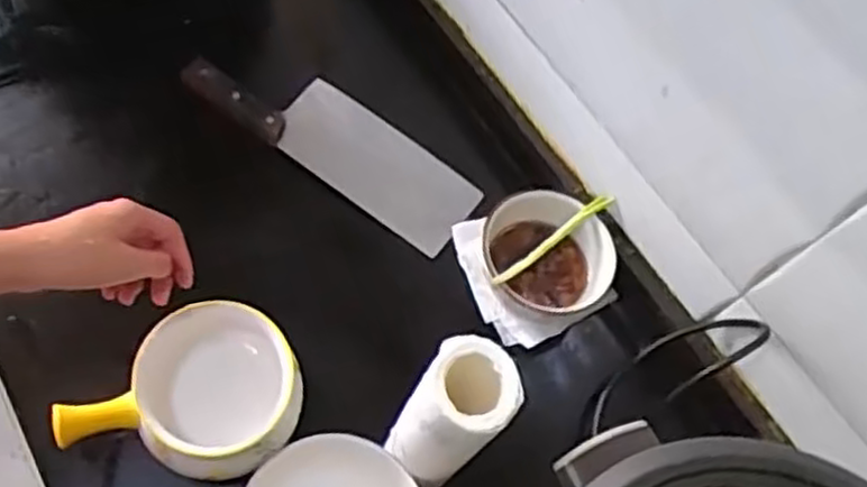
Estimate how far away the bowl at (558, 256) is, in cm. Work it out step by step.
Edge pixels: (483, 256), (616, 256)
True size ≈ 12.0 cm
Size in pixels = 616 - 483 = 133 px
Focal length ≈ 810 px
Depth = focal length × true size / size in pixels = 810 × 12.0 / 133 = 73.1 cm
